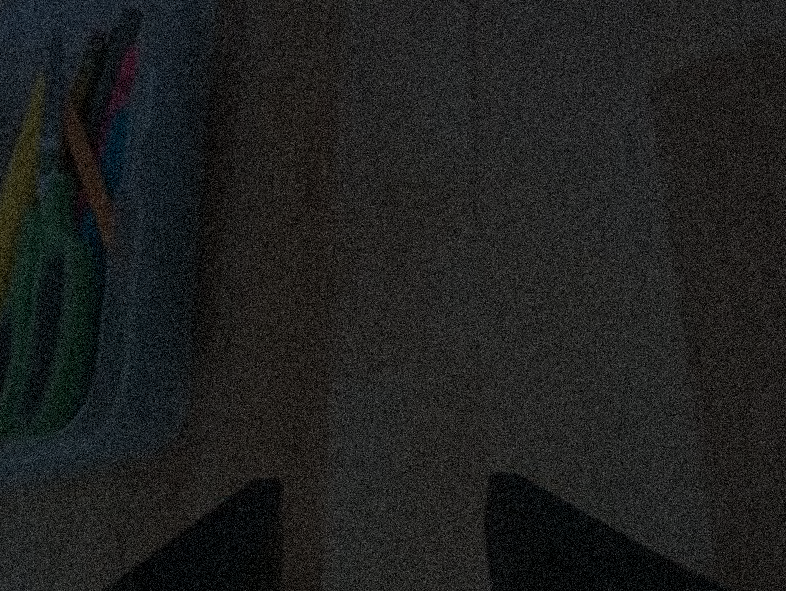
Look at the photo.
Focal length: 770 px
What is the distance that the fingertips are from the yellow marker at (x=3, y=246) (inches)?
roughly 9.8 inches
